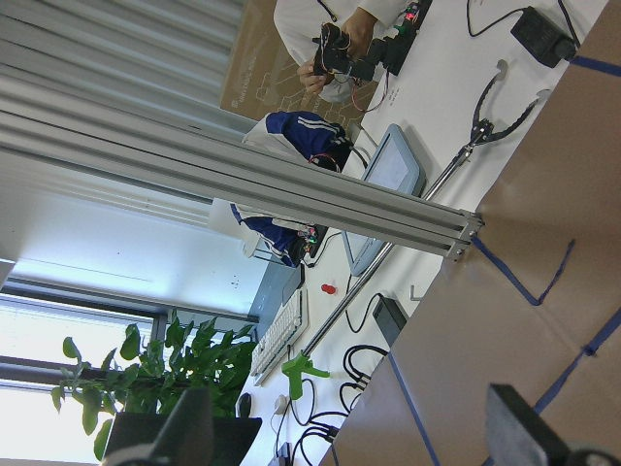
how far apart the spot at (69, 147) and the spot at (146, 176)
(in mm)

76 millimeters

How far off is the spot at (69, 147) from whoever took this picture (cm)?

44.6 centimeters

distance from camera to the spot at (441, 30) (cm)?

96.4 centimeters

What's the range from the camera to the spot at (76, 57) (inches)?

118.6 inches

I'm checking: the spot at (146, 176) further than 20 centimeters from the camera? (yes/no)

Yes

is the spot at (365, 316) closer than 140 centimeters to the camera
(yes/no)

Yes

